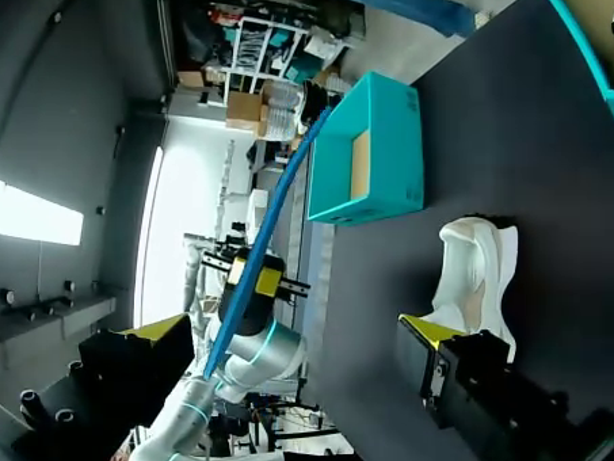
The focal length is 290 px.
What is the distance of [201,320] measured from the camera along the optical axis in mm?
1493

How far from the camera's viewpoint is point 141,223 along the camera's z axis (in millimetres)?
4324

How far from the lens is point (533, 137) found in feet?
1.004

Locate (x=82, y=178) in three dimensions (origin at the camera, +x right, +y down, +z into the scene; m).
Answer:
(-3.268, -0.718, 3.146)

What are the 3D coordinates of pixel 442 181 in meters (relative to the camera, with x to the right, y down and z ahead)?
(0.268, -0.094, 0.512)

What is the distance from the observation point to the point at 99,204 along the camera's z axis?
3.859 m

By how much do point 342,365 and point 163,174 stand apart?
4762 mm

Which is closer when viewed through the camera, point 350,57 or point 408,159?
point 408,159

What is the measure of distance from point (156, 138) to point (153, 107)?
650 mm

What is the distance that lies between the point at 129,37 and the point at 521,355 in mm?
4579

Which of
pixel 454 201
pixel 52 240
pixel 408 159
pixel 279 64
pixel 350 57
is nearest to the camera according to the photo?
pixel 454 201

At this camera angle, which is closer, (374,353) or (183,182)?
(374,353)

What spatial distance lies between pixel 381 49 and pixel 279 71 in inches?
74.80

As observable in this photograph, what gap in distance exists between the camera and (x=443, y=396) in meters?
0.069

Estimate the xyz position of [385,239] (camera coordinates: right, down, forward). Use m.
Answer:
(0.196, 0.023, 0.692)

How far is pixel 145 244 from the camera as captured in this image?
430.3 centimetres

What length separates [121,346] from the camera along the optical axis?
0.223 feet

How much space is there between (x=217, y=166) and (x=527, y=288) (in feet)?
16.318

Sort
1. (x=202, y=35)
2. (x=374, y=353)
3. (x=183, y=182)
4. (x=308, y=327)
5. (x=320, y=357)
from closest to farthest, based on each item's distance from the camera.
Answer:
1. (x=374, y=353)
2. (x=320, y=357)
3. (x=308, y=327)
4. (x=202, y=35)
5. (x=183, y=182)

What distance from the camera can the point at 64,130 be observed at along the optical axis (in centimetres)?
240.6

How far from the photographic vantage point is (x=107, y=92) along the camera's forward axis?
322.9cm

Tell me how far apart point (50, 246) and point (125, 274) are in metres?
1.782

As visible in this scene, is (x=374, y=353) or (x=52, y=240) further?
(x=52, y=240)
